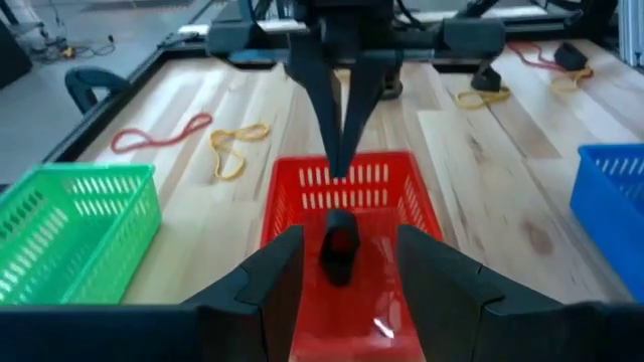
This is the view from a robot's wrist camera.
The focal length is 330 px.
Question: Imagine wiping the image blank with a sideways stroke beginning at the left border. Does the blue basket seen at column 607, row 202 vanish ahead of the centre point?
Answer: no

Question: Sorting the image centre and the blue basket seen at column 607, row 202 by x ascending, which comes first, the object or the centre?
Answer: the centre

